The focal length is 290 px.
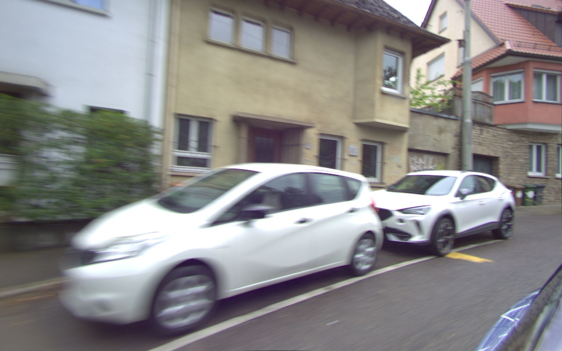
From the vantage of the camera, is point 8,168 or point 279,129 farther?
point 279,129

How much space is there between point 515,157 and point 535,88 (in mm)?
2959

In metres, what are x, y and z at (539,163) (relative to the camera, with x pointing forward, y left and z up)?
(13.64, -12.29, 0.40)

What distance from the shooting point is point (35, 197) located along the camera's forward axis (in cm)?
428

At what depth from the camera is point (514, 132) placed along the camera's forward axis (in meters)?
13.3

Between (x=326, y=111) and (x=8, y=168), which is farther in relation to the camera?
(x=326, y=111)

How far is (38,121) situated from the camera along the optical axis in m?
4.36

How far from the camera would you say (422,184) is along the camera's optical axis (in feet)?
24.0

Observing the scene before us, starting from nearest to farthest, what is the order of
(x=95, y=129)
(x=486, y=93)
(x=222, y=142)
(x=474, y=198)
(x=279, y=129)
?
(x=95, y=129), (x=474, y=198), (x=222, y=142), (x=279, y=129), (x=486, y=93)

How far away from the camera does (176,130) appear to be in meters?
7.29

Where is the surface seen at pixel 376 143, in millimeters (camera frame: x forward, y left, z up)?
(9907, -3396, 946)

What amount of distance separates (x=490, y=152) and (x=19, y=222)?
15724mm

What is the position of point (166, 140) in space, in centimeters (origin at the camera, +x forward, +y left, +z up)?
(705, 269, 74)

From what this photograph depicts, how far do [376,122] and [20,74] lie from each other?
29.0 feet

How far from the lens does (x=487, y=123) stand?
12645 millimetres

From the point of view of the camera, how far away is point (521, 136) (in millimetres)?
13358

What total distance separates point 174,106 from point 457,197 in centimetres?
646

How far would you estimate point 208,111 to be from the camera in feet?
24.5

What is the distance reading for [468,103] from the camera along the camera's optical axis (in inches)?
466

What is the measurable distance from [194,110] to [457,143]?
10.5 metres

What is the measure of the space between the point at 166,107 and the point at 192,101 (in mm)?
652

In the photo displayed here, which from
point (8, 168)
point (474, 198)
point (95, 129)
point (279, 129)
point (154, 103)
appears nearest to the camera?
point (8, 168)

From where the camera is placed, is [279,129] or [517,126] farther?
[517,126]
